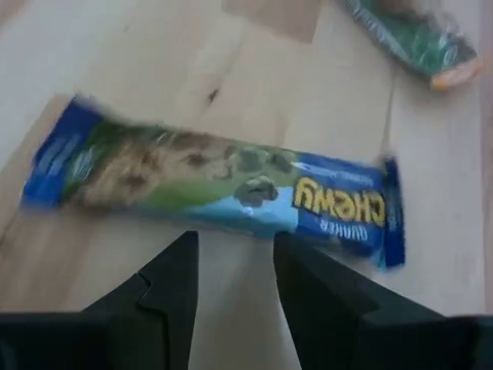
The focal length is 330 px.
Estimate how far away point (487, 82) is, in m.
0.169
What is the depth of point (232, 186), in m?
0.105
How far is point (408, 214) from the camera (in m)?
0.131
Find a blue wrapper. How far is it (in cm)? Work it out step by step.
Location: (215, 193)
Endpoints: (38, 150), (403, 214)
Size in the image = sqrt((403 - 38)^2 + (214 - 150)^2) = 371 px
Real size ≈ 12.3 cm
Distance from the camera = focal length * real size / size in the image = 330 * 12.3 / 371 = 10.9 cm
